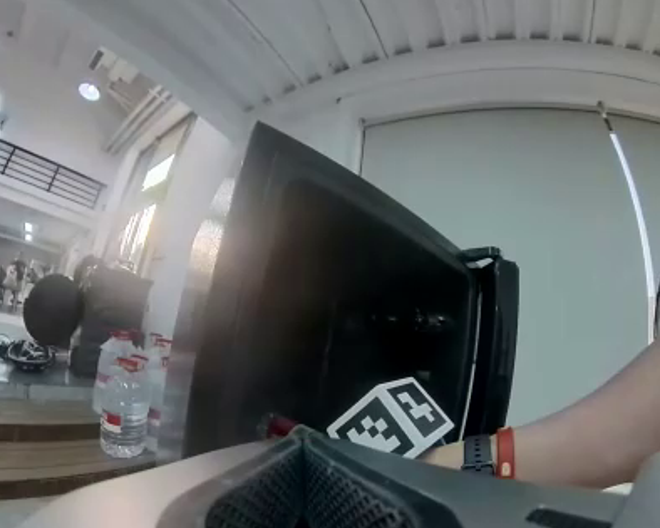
Distance of the point at (x=200, y=131) from the lens? Answer in metres.
3.18

How far back from the lens is the point at (x=491, y=168)? Answer in metres.
1.58

Depth of the point at (x=329, y=193) from the viewer? Answer in metres.
0.24

Is the point at (x=124, y=367) further away from the camera than the point at (x=394, y=255)?
yes

